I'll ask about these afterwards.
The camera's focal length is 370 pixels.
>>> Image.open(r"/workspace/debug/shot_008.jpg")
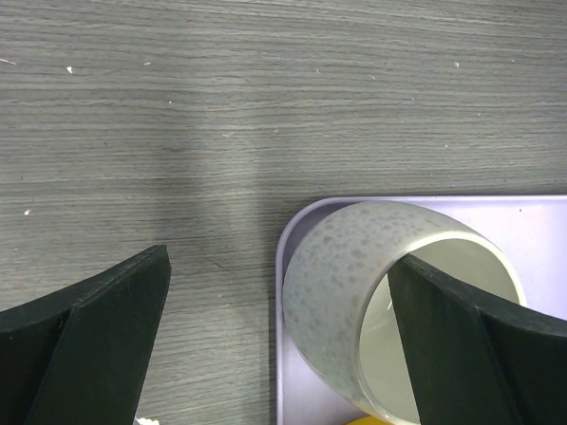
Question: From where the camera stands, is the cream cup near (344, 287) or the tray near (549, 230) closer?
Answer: The cream cup.

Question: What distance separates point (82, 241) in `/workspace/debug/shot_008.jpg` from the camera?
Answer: About 7.3 in.

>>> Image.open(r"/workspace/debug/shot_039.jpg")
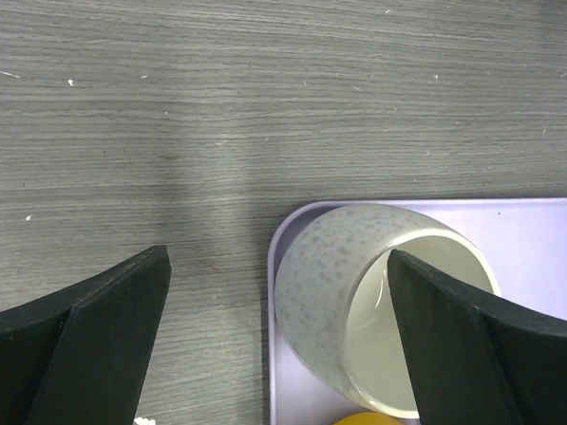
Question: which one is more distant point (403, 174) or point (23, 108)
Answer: I think point (403, 174).

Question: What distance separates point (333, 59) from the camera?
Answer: 9.1 in from the camera.

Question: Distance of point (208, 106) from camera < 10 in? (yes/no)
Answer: Yes.

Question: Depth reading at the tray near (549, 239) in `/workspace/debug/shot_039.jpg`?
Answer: That's 11.0 in.

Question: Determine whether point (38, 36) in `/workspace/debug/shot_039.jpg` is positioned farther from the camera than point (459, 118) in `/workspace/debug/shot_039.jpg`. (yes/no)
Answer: No.

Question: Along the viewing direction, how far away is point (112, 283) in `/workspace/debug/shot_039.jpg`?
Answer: Depth: 4.0 in.

